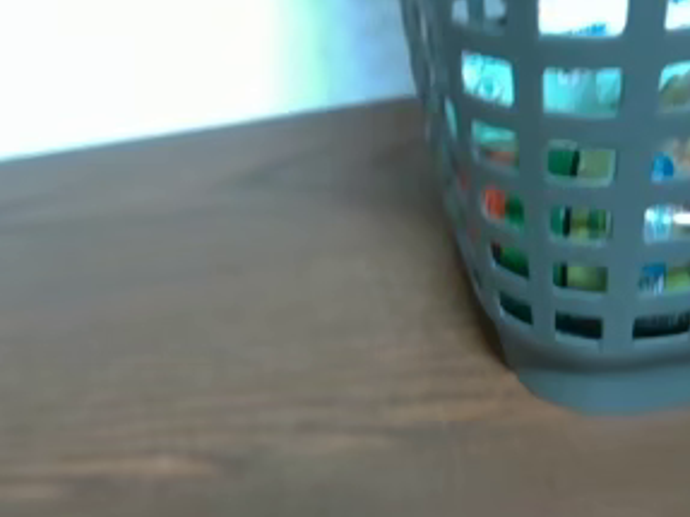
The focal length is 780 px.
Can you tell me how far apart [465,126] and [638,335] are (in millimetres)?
101

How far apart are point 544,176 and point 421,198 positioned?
0.24 m

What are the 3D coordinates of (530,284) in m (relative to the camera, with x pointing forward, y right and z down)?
(0.275, 0.066, 0.010)

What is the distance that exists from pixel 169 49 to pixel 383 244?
25.0 cm

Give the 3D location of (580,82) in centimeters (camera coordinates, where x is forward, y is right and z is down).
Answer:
(22.3, 6.7, -4.9)

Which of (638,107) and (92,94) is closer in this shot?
(638,107)

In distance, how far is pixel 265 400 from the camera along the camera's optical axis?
13.56 inches

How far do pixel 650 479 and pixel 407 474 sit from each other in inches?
3.56

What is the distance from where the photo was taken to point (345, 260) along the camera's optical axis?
429 mm

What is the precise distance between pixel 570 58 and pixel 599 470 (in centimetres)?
15.6

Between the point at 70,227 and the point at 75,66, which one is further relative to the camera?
the point at 75,66

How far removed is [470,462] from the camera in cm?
29.8

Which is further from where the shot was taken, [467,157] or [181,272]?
[181,272]

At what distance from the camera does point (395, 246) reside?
43.7 centimetres

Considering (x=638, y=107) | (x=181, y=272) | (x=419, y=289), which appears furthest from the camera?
(x=181, y=272)

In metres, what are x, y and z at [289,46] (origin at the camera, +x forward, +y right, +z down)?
(0.587, -0.040, -0.154)

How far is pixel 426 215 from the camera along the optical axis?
460 mm

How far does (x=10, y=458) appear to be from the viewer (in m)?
0.34

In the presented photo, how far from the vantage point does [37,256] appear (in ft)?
1.57

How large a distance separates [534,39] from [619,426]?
0.17m

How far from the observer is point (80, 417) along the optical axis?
1.148ft

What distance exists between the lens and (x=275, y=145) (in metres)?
0.57

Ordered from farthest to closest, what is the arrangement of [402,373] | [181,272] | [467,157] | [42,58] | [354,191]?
[42,58] > [354,191] > [181,272] > [402,373] > [467,157]
